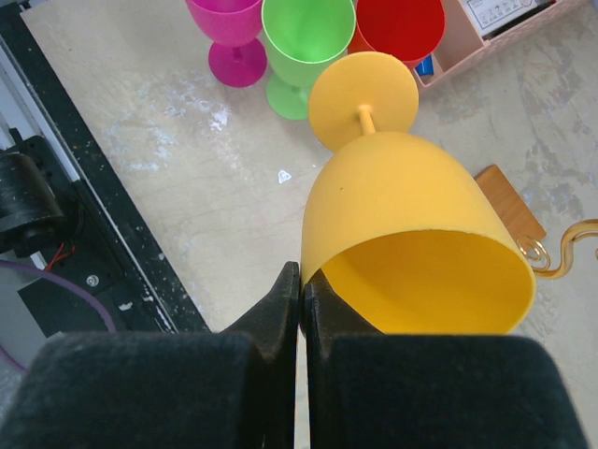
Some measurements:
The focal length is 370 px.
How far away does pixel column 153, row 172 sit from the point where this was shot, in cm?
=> Approximately 45.8 cm.
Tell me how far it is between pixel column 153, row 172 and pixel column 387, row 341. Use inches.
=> I get 18.7 in.
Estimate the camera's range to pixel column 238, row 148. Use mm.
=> Depth: 469 mm.
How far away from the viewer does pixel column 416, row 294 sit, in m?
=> That's 0.170 m.
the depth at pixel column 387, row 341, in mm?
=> The camera is 34 mm from pixel column 387, row 341.
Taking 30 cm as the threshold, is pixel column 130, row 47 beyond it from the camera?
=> Yes
